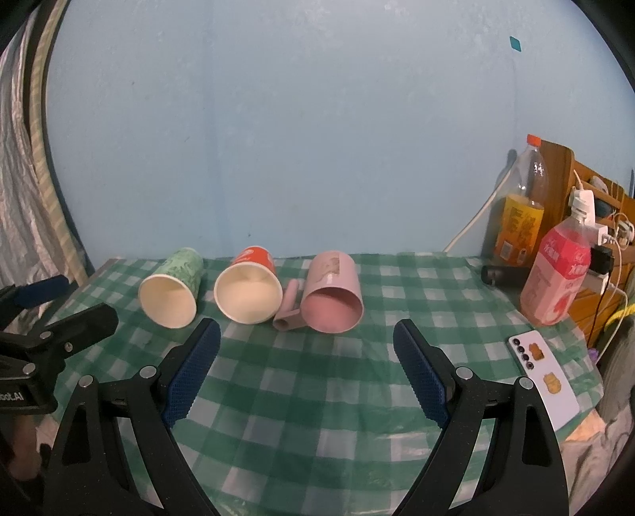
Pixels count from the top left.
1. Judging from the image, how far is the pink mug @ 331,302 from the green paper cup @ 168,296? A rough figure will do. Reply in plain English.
My estimate is 0.25 metres.
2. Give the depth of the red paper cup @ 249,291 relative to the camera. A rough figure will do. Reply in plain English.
Approximately 0.35 metres.
